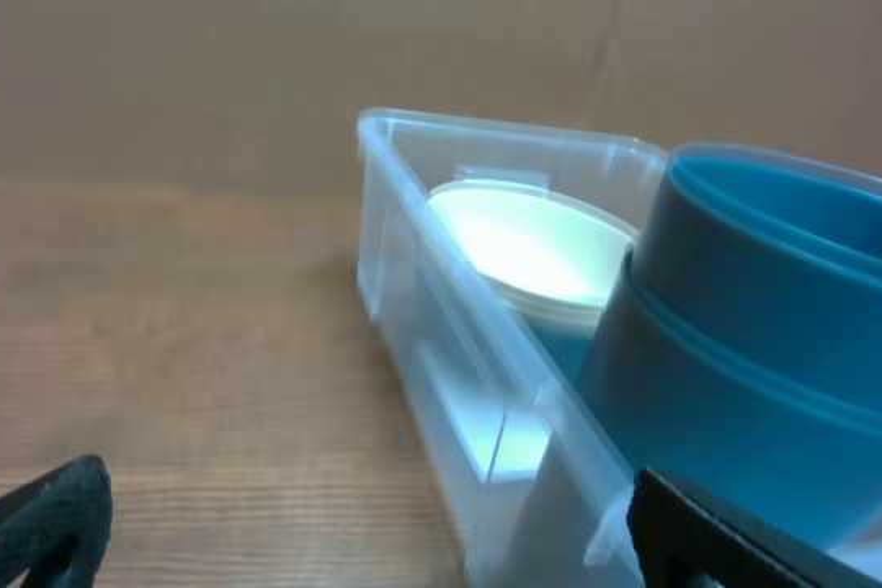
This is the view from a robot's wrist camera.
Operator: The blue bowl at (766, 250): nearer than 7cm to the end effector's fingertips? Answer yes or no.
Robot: no
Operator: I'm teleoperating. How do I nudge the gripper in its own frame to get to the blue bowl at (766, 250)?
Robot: right 8.7cm, up 3.0cm, forward 3.8cm
